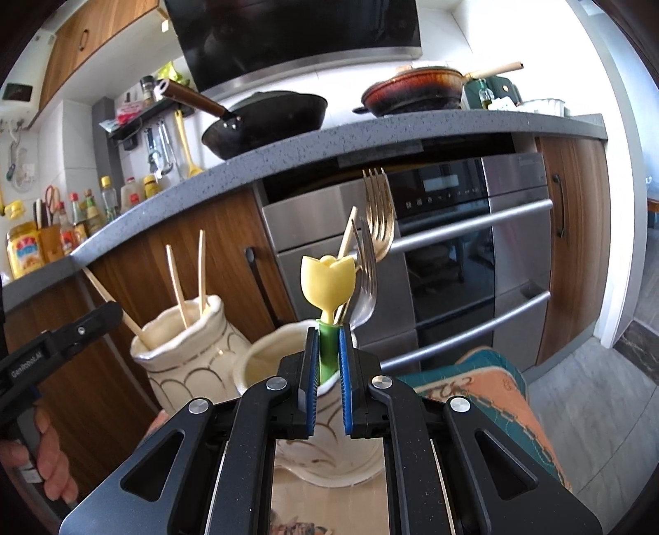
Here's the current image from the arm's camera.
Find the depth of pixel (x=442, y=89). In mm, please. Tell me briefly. Roughly 477 millimetres.
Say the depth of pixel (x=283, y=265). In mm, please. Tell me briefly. Estimated at 397 millimetres.
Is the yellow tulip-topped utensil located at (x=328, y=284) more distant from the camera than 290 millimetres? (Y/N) N.
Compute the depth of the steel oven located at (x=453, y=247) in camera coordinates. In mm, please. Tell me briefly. Maybe 411 millimetres.
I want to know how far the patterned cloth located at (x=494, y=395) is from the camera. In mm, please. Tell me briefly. 178 millimetres, roughly.
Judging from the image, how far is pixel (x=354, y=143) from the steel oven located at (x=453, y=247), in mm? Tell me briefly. Estimated: 247 millimetres.
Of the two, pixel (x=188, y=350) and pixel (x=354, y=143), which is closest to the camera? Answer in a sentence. I'd say pixel (x=188, y=350).
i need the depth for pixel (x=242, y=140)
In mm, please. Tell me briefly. Around 517 millimetres.
